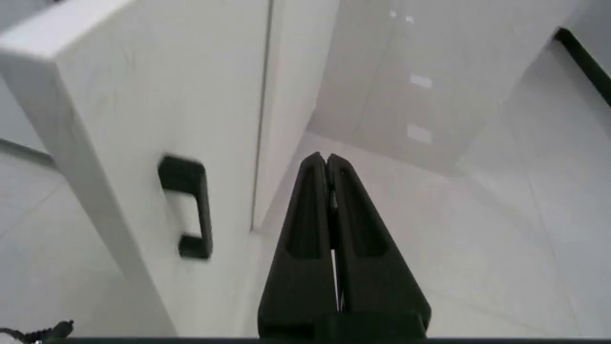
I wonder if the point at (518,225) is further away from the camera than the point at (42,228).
yes
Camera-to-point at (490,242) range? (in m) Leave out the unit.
0.960
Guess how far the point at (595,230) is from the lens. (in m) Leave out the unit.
1.035
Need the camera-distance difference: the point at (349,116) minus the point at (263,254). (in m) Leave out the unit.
0.322
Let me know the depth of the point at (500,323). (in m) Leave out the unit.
0.799
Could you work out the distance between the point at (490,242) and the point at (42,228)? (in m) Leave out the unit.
1.253
